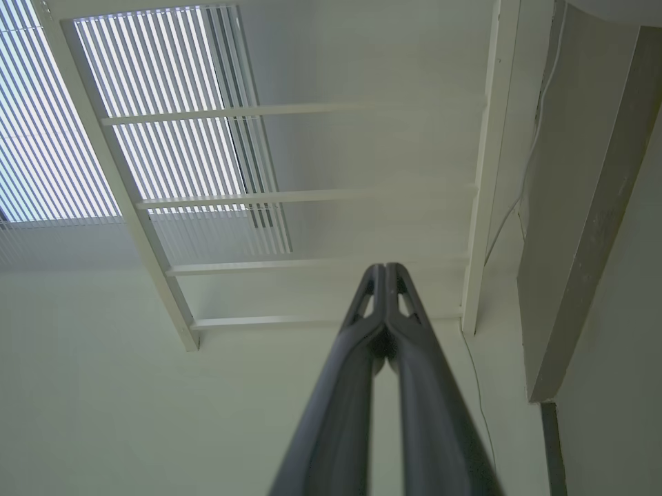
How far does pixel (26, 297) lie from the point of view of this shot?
1.275m
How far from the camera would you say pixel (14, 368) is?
1.192m
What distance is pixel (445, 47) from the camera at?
0.816m
